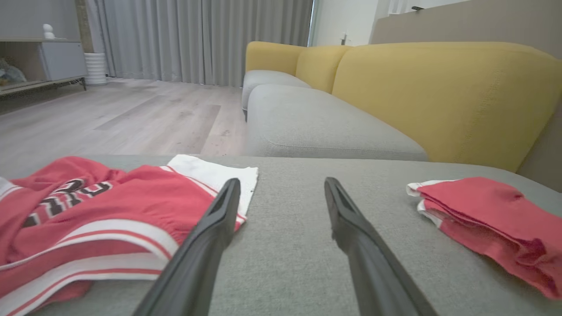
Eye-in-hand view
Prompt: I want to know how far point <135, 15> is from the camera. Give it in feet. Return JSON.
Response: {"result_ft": 9.3}

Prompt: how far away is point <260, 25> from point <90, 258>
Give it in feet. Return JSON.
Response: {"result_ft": 12.1}

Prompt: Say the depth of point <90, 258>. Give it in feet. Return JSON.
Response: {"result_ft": 0.5}

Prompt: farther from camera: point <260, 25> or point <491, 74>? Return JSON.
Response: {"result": "point <260, 25>"}

